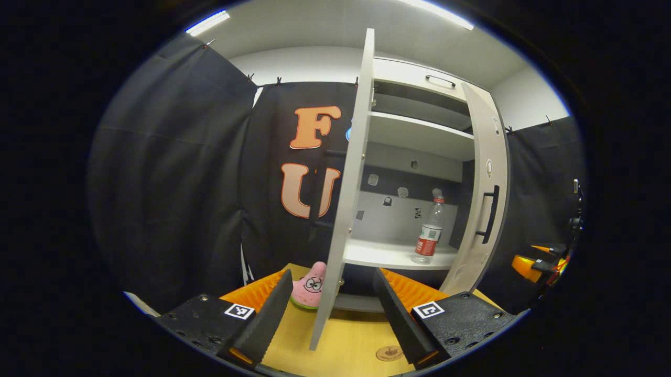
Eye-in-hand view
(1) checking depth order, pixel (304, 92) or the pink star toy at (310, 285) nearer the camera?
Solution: The pink star toy at (310, 285)
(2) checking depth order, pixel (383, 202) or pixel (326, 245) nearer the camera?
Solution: Pixel (383, 202)
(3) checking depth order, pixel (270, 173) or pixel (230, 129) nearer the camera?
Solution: Pixel (230, 129)
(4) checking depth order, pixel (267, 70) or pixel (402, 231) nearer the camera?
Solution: Pixel (402, 231)
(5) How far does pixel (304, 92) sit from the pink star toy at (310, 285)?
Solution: ~122.9 centimetres
